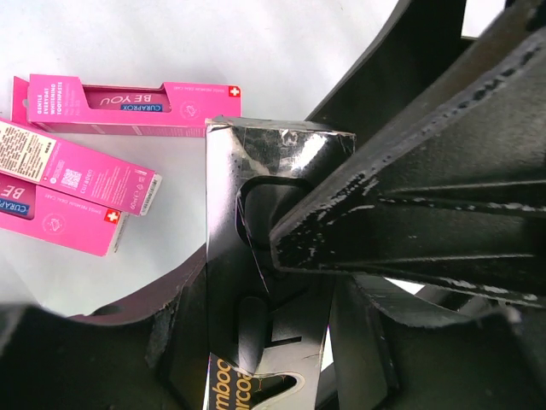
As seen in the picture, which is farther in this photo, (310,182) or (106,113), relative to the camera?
(106,113)

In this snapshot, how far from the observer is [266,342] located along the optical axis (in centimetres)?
11.6

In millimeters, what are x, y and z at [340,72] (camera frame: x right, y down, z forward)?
(65, -136, 333)

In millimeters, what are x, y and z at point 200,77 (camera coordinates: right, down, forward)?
(-69, -119, 303)

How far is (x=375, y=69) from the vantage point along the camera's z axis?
0.134 meters

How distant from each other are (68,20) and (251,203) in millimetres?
292

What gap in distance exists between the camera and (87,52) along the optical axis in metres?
0.283

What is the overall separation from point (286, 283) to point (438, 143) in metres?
0.063

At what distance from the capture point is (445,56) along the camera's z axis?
0.430 ft

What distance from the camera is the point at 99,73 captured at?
0.284 meters

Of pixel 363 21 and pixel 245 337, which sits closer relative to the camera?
pixel 245 337

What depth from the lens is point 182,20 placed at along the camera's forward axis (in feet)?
0.991

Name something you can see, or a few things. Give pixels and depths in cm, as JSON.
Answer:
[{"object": "silver-grey carton", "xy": [257, 214], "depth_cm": 10.4}]

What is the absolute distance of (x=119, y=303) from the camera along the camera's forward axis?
0.081 meters

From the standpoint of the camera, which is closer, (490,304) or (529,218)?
(529,218)

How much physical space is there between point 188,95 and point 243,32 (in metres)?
0.096

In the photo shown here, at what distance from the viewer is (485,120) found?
67mm

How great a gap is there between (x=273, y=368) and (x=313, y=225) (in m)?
0.066
